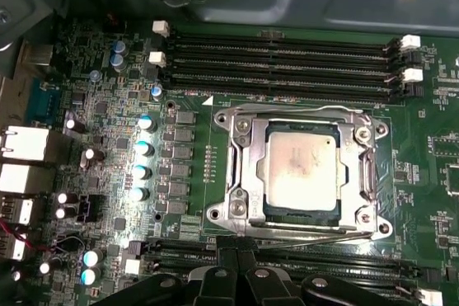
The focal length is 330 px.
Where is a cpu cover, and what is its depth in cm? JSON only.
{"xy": [366, 176], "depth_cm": 18.1}
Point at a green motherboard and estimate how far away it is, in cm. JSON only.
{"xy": [195, 181], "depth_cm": 19.0}
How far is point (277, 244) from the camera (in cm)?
17.9
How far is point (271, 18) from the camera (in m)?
0.21
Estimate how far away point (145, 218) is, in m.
0.19
